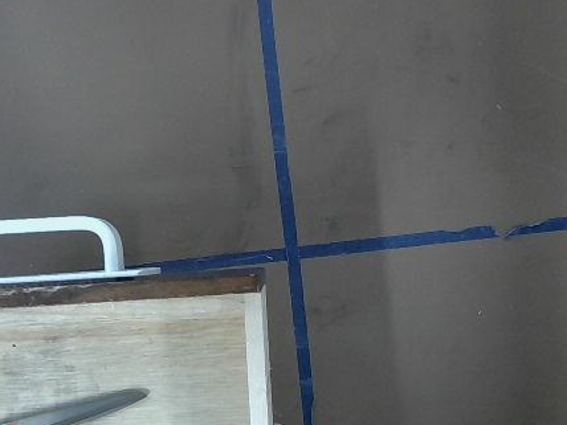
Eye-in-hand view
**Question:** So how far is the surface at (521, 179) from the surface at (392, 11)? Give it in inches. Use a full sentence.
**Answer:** The real-world distance between the surface at (521, 179) and the surface at (392, 11) is approximately 6.2 inches.

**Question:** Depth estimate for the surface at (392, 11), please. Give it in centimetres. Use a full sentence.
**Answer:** The estimated depth of the surface at (392, 11) from the camera is 45.1 centimetres.

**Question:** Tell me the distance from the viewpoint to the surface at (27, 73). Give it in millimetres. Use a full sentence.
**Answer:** Relative to the camera, the surface at (27, 73) sits at a depth of 457 millimetres.

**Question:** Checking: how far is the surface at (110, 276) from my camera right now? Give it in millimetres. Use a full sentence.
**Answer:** The distance from the camera to the surface at (110, 276) is 317 millimetres.

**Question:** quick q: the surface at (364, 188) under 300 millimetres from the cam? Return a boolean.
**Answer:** False

